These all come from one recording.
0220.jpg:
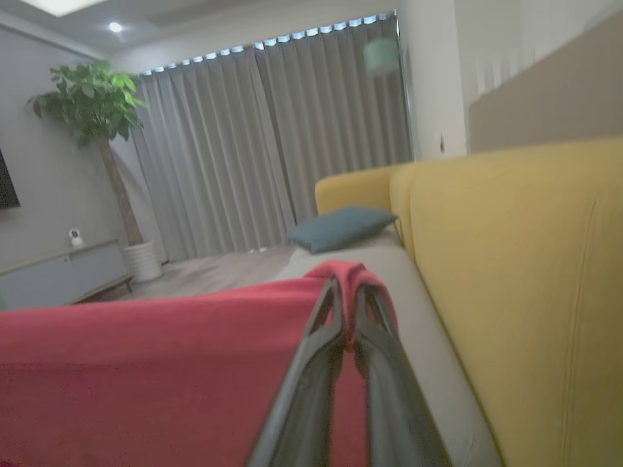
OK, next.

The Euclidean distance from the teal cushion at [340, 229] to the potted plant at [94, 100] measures 2.67 m.
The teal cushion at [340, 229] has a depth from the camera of 1.53 m.
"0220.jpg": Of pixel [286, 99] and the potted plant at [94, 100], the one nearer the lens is the potted plant at [94, 100].
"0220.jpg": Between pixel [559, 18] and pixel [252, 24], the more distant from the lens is pixel [252, 24].
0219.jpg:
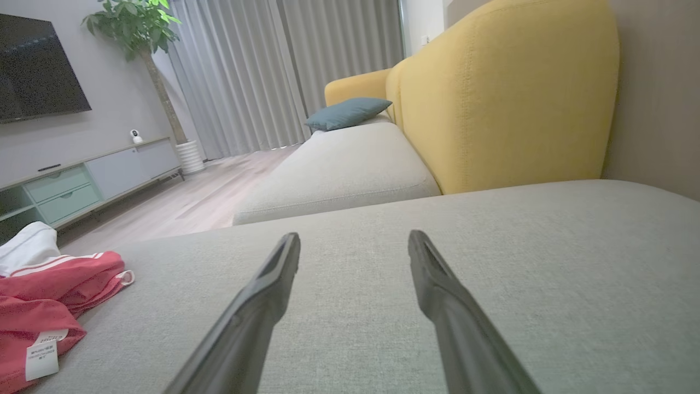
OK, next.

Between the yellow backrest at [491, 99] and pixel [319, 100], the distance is 3.47 m.
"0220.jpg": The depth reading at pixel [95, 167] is 3.26 m.
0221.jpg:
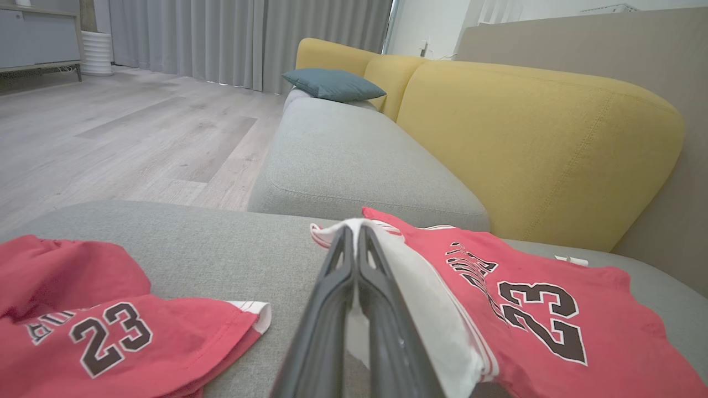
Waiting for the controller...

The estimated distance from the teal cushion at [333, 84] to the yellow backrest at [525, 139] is 1.15 m.
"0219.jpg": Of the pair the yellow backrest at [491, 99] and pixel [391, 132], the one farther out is pixel [391, 132].
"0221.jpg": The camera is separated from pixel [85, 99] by 1.74 m.
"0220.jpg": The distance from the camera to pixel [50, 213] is 2.77 m.
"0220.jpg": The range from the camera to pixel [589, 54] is 0.59 m.
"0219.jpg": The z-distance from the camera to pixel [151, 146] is 2.61 m.
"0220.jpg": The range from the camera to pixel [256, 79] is 3.53 m.
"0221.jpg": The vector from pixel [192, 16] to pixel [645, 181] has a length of 3.93 m.
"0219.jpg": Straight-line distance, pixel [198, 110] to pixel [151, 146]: 1.43 m.
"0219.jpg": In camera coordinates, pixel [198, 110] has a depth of 3.76 m.
